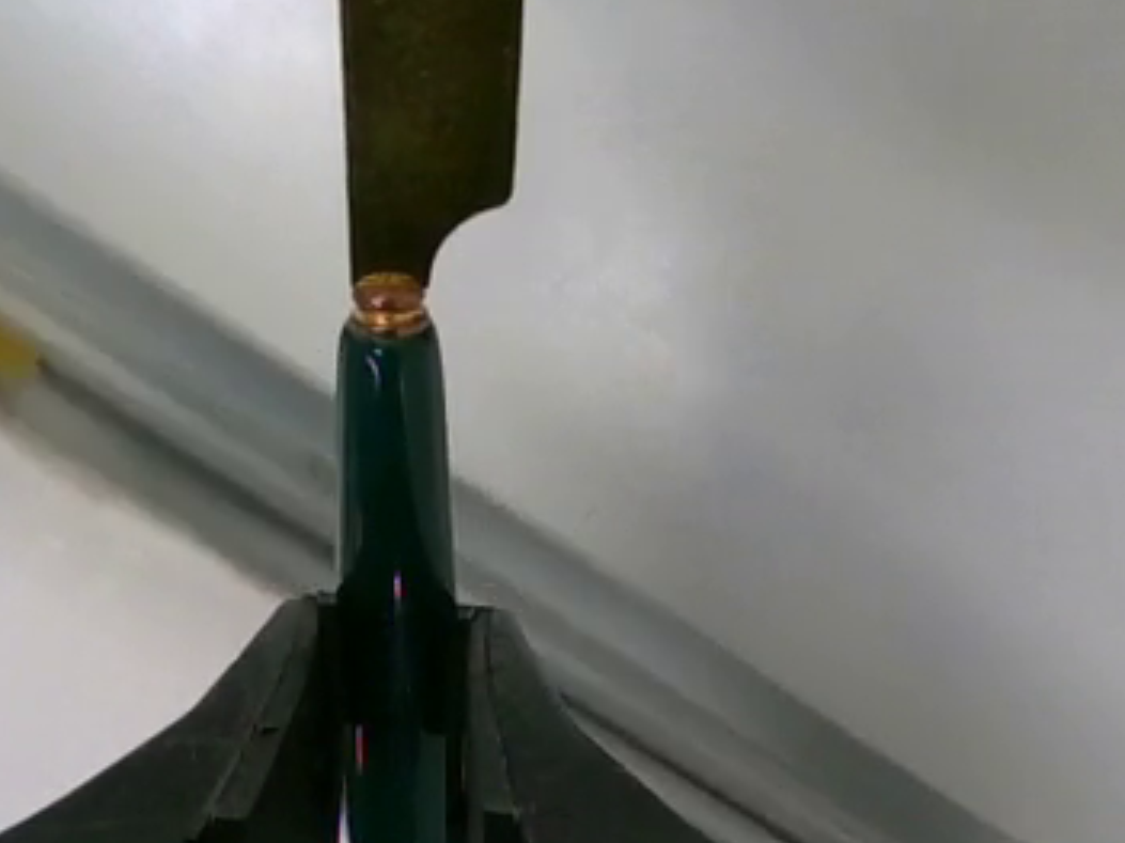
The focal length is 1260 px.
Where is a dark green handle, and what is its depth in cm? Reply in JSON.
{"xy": [395, 600], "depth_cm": 13.4}
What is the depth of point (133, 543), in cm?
27.4
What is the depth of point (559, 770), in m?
0.094
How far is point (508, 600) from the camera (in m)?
0.276
